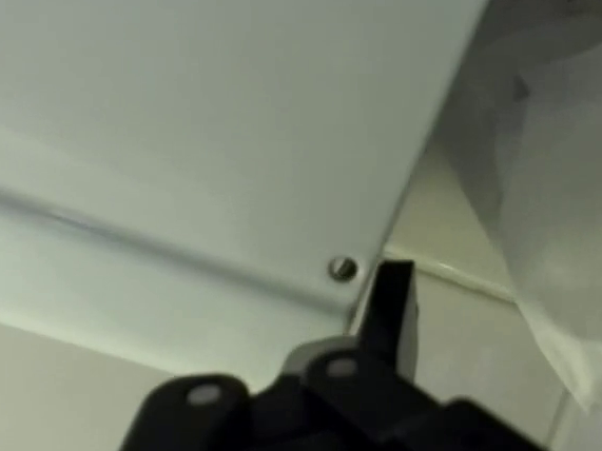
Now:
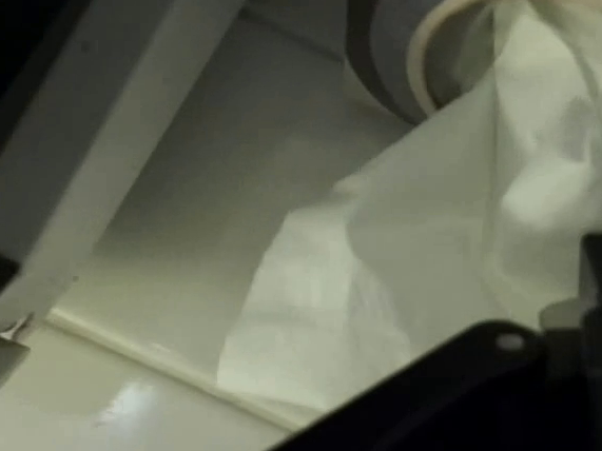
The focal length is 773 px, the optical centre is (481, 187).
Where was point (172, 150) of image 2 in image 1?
hidden
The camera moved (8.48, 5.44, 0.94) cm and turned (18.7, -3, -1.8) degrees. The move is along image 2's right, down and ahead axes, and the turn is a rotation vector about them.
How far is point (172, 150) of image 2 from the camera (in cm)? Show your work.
In image 1: hidden, so can't triangulate
Depth ≈ 23.3 cm
